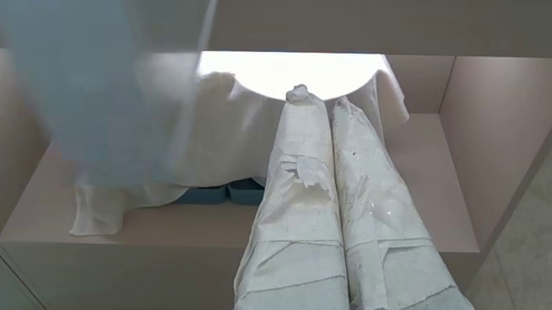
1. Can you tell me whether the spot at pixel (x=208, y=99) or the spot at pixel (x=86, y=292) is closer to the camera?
It's the spot at pixel (x=208, y=99).
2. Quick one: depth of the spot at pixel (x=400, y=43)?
0.460 m from the camera.
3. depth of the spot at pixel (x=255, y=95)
Approximately 0.650 m.
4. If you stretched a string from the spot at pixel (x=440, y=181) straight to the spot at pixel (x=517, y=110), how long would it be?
That's roughly 0.256 m.
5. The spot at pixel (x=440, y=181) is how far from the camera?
Somewhere near 0.852 m.
